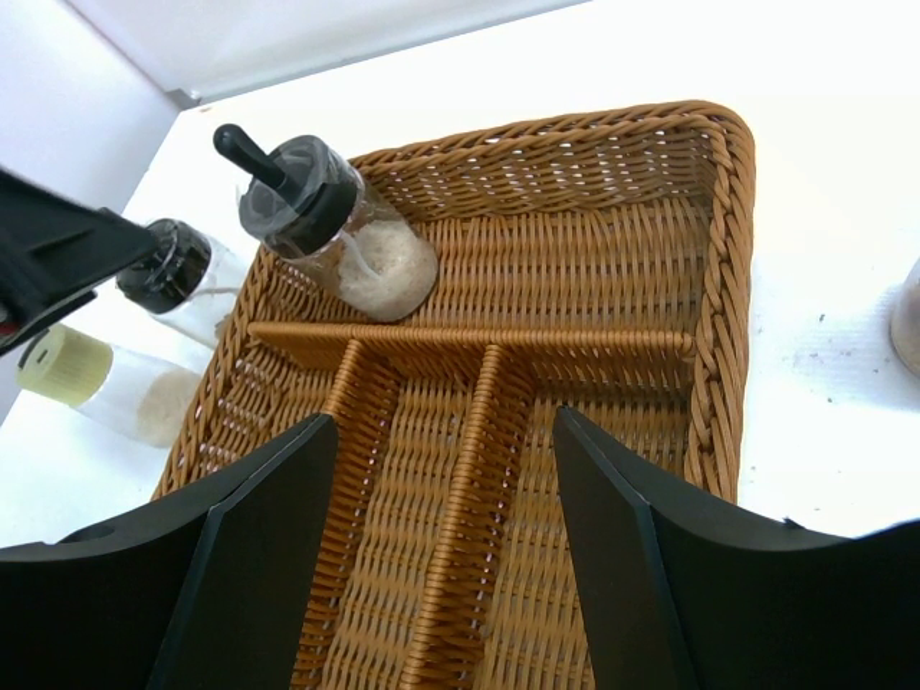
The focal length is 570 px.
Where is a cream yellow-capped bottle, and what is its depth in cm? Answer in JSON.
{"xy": [138, 394], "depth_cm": 38.6}
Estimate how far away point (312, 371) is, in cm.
37.5
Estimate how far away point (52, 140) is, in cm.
64.6
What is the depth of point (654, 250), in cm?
29.7
